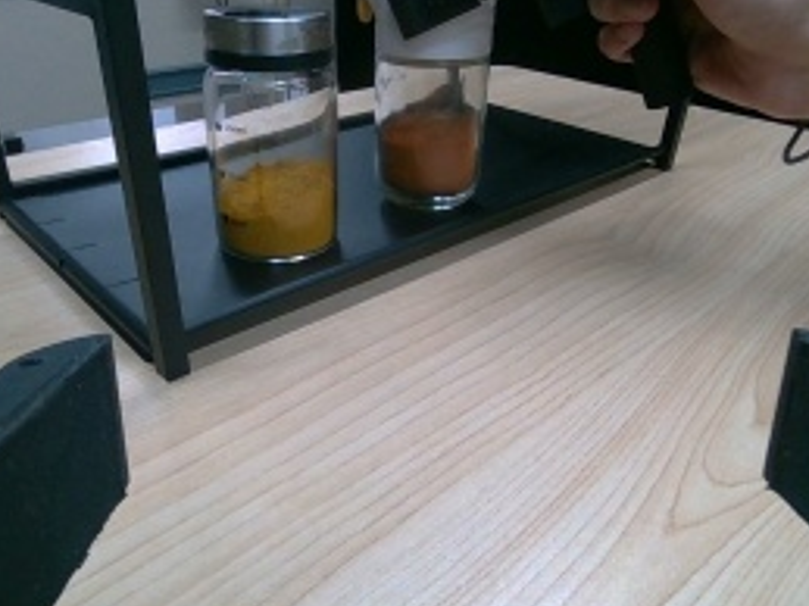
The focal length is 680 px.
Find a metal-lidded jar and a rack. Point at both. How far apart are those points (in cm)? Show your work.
Metal-lidded jar: pixel (273, 114), depth ~ 30.8 cm
Rack: pixel (98, 232), depth ~ 36.6 cm
Gap across the image ~ 11.3 cm
Depth gap = 36.6 - 30.8 = 5.8 cm
Straight-line distance = sqrt(gap across the image**2 + depth gap**2) = sqrt(11.3**2 + 5.8**2) = 12.7 cm
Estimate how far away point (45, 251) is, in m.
0.345
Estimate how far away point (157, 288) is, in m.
0.252
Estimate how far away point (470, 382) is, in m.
0.278
